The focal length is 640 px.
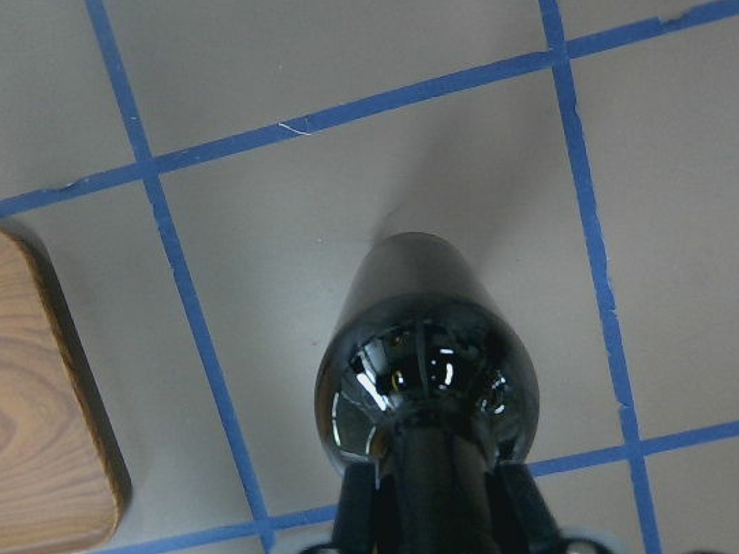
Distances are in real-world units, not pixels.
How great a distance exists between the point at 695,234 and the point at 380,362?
248 mm

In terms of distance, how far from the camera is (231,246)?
38.5 centimetres

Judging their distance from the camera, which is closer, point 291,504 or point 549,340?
point 549,340

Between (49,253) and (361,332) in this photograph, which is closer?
(361,332)

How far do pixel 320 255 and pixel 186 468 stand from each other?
0.170 m

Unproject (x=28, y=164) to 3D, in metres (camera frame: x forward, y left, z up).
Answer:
(0.385, 0.204, 0.068)

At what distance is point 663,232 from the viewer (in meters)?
0.360

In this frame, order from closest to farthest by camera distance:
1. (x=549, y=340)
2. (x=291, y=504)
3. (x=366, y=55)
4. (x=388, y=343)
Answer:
(x=388, y=343), (x=366, y=55), (x=549, y=340), (x=291, y=504)

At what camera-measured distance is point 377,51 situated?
1.155 ft

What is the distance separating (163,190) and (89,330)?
104 mm

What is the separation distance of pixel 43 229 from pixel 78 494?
179 mm

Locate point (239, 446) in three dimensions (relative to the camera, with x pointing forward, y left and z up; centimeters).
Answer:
(41.5, 8.4, -11.0)

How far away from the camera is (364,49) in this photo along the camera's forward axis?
13.88 inches

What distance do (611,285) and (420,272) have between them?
0.165 meters

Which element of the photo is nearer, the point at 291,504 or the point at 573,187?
the point at 573,187

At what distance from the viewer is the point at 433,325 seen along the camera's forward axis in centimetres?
20.3

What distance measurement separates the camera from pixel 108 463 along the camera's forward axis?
423 millimetres

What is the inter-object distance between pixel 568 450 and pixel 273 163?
25.3cm

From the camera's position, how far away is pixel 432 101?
1.166ft

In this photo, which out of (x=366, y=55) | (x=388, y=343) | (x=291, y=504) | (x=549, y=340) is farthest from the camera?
(x=291, y=504)

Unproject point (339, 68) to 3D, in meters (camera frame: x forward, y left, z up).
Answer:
(0.356, 0.017, 0.117)

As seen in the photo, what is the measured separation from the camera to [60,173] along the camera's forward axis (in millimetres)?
384

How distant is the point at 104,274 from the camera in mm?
396
